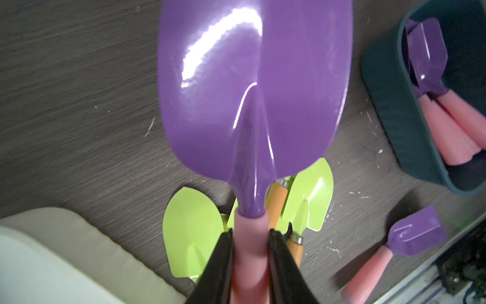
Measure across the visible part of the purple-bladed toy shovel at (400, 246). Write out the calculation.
Actual span ≈ 19.3 cm
Edges: (342, 292), (437, 218)
Span in the image = sqrt((437 - 342)^2 + (292 - 218)^2) = 120 px
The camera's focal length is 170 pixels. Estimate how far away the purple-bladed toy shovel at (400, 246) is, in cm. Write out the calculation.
Depth = focal length * actual span / span in the image = 170 * 19.3 / 120 = 27.3 cm
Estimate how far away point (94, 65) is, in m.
0.179
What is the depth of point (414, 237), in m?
0.273
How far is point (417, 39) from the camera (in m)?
0.242
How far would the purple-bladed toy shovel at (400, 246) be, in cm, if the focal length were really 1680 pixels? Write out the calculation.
Depth = focal length * actual span / span in the image = 1680 * 19.3 / 120 = 270.2 cm
